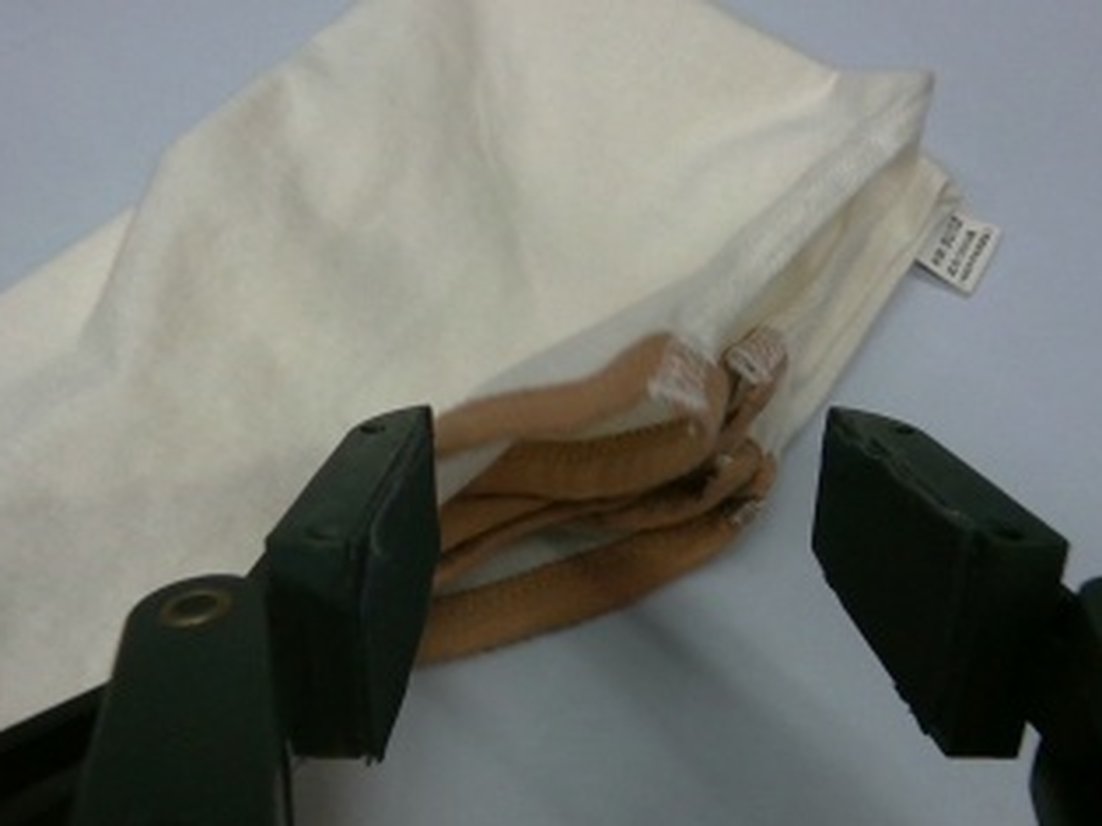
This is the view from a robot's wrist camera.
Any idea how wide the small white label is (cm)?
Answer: 1.2 cm.
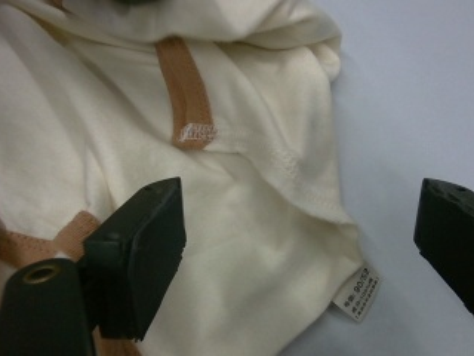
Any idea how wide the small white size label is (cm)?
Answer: 1.2 cm.
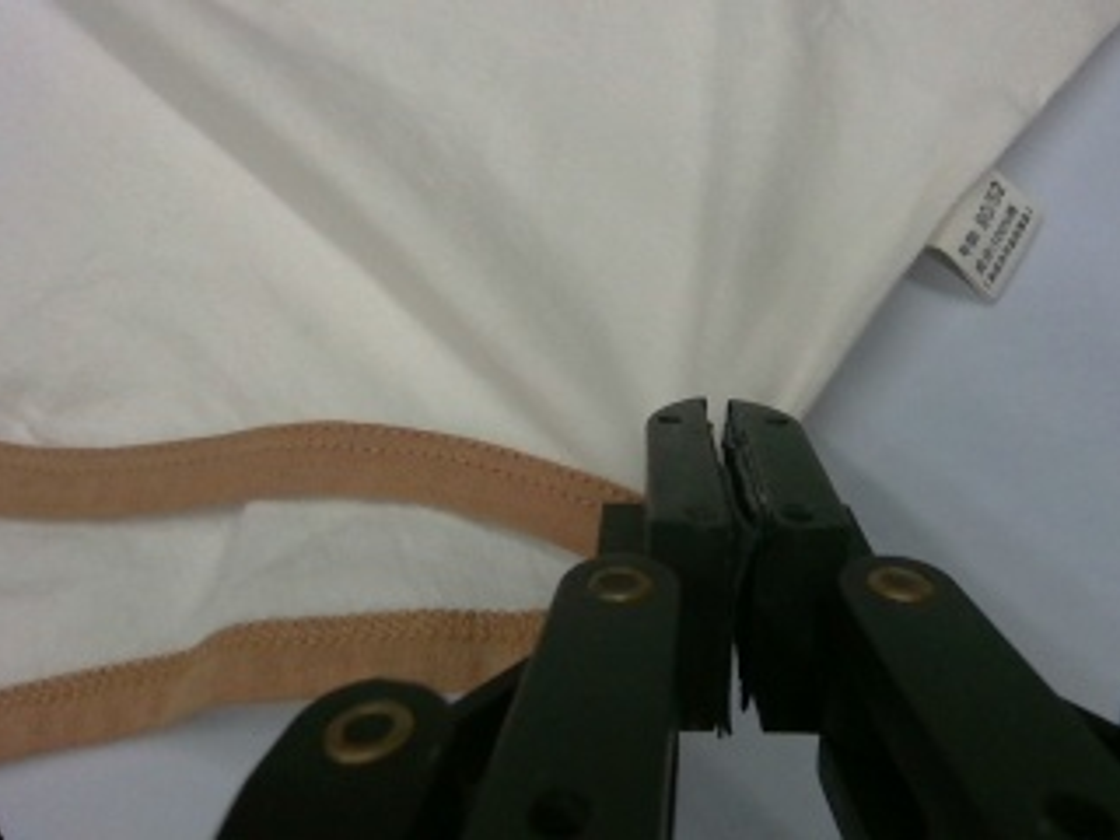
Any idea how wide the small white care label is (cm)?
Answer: 1.4 cm.
